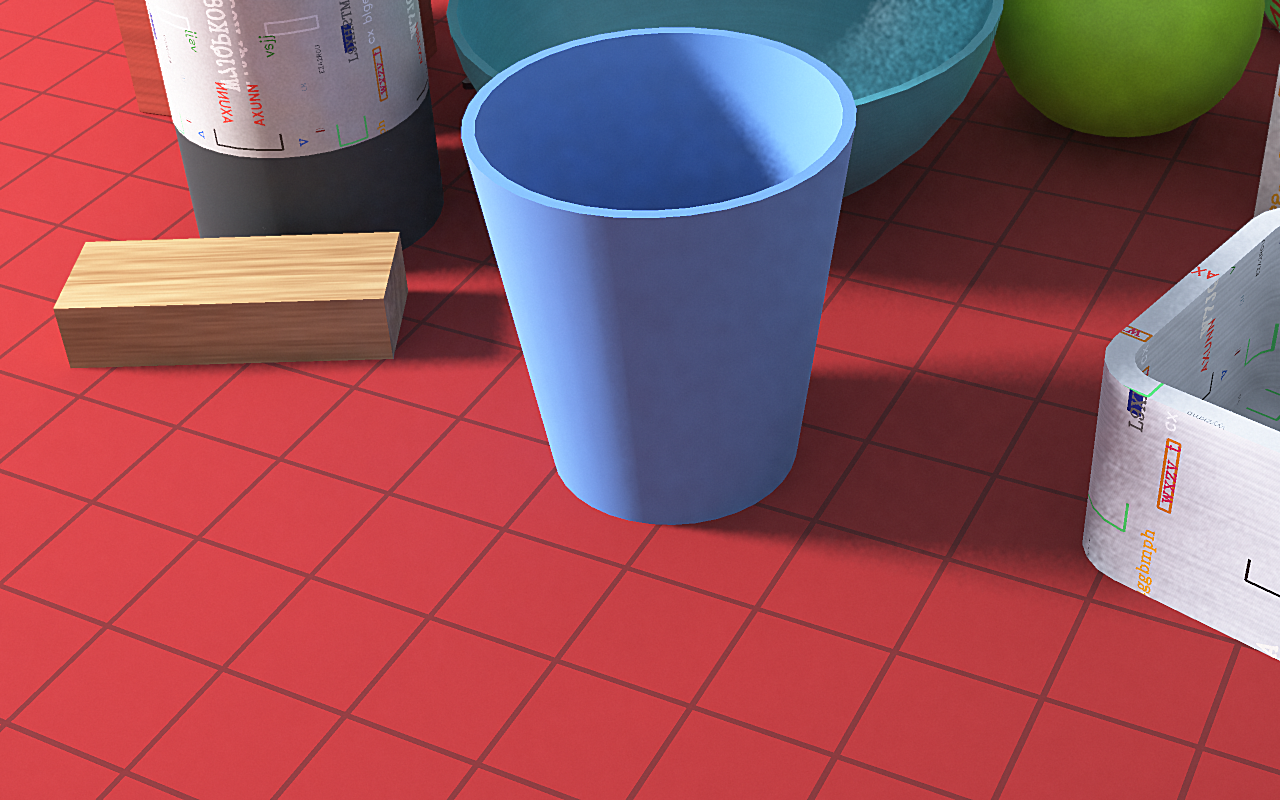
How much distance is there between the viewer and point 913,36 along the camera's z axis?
23.35 inches

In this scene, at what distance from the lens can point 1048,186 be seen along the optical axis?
566 millimetres

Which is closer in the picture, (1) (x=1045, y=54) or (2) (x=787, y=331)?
(2) (x=787, y=331)

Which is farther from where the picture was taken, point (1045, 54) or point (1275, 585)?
point (1045, 54)

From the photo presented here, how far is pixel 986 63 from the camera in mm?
632

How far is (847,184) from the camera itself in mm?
524

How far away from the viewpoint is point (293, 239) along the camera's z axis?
526mm

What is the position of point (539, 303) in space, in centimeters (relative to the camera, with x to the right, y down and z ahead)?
(-2.2, -2.1, 41.4)

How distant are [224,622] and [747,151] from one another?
6.64 inches

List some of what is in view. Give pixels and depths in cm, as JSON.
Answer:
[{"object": "cup", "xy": [669, 296], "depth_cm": 39.8}]

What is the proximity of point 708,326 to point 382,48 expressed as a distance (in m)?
0.165

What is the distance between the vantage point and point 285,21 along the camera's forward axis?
0.499m

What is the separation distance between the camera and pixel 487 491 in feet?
1.520

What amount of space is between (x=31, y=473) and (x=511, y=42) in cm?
20.8

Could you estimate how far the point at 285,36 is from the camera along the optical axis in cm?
50.1

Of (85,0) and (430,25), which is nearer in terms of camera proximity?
(430,25)

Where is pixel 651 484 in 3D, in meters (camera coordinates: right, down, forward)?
(0.003, 0.020, 0.440)

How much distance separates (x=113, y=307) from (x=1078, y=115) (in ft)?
0.947
